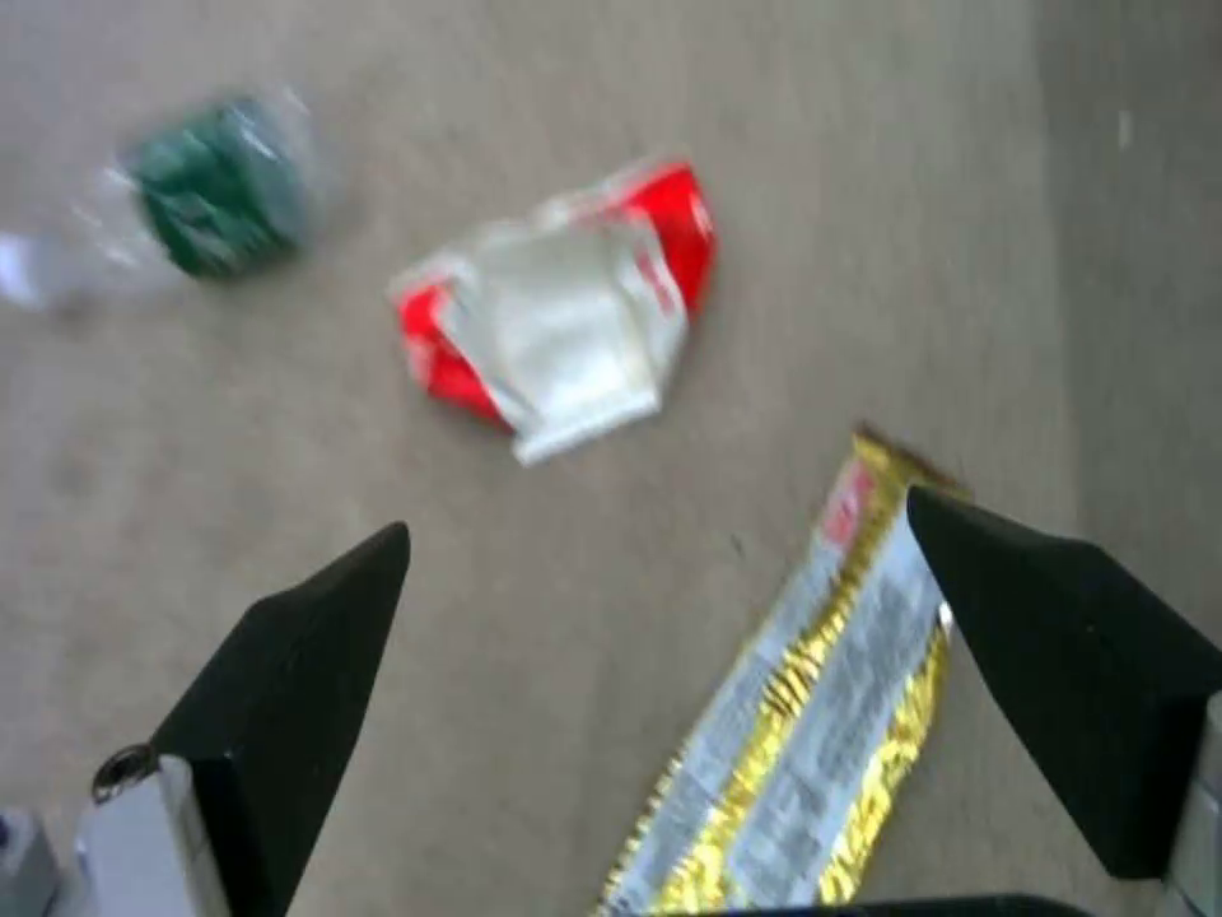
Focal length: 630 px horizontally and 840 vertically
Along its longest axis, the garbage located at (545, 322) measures 5.5 in.
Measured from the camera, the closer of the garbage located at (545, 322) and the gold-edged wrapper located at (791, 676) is the gold-edged wrapper.
